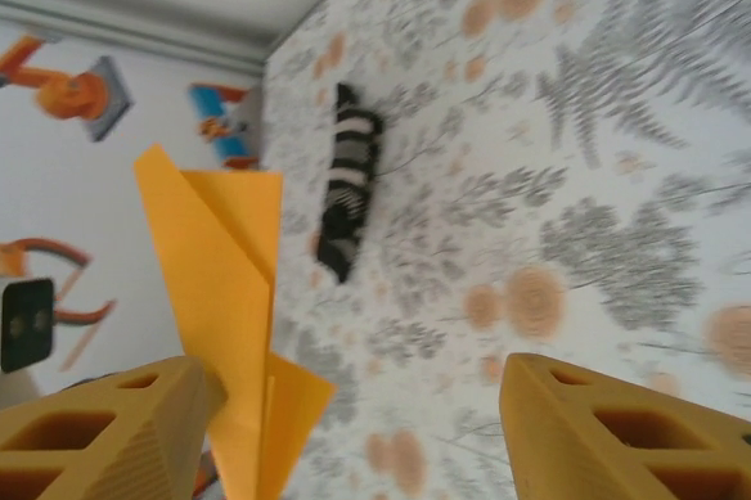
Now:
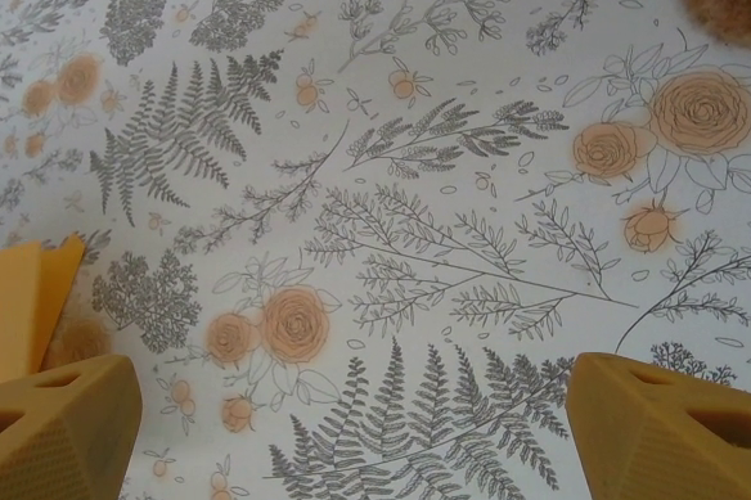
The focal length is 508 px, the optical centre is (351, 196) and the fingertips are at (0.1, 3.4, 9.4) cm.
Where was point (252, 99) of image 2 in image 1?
out of view
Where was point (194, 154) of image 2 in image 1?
[692, 75]
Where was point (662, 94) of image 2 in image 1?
out of view
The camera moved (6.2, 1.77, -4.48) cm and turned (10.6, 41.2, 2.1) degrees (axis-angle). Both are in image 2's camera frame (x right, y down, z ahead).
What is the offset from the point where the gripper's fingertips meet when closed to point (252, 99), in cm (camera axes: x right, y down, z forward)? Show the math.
In image 1: out of view, so can't triangulate
Estimated depth ≈ 30.9 cm
Right of the camera = (x − centre x) × depth ÷ focal length = (252 − 351) × 30.9 ÷ 508 = -6.0 cm
Down from the camera = (y − centre y) × depth ÷ focal length = (99 − 196) × 30.9 ÷ 508 = -5.9 cm
Offset = (right, down, depth) − fingertips = (-6.0, -5.9, 30.9) − (0.1, 3.4, 9.4) = (-6.1, -9.3, 21.5) cm
Would closing now pinch that exact spot? no
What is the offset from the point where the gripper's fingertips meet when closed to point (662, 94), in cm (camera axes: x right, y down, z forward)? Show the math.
In image 1: out of view, so can't triangulate
Estimated depth ≈ 22.6 cm
Right of the camera ≈ 14.0 cm
Down from the camera ≈ -4.6 cm
Offset = (right, down, depth) − fingertips = (14.0, -4.6, 22.6) − (0.1, 3.4, 9.4) = (13.9, -8.0, 13.2) cm
Would closing now pinch that exact spot? no
